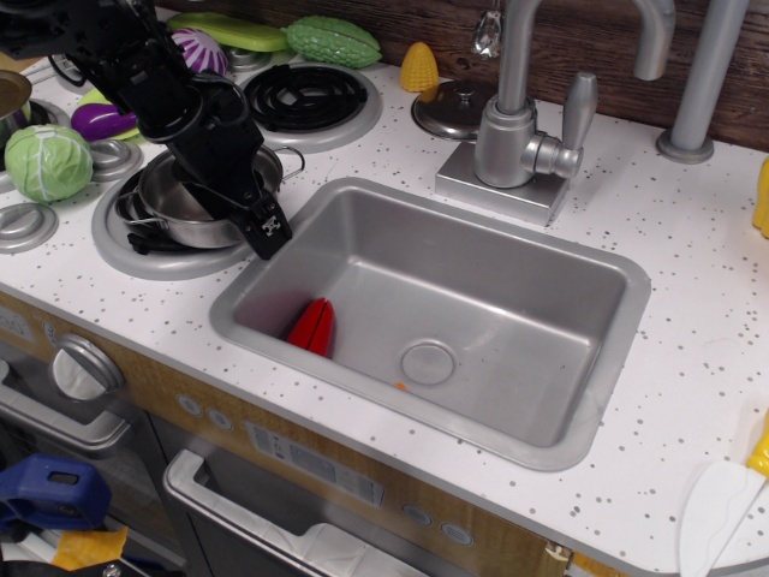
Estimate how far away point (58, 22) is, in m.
0.30
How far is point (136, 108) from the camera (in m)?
0.38
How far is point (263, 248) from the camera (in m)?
0.45
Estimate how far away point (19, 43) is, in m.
0.30
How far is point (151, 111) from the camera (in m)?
0.39
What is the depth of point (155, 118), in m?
0.39
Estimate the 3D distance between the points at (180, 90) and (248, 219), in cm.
8.1
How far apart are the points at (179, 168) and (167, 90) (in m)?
0.09
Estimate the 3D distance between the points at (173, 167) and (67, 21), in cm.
16.7
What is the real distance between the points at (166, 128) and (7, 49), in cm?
10.0
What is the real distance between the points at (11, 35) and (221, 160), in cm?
14.6
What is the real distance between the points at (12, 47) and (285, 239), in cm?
20.2
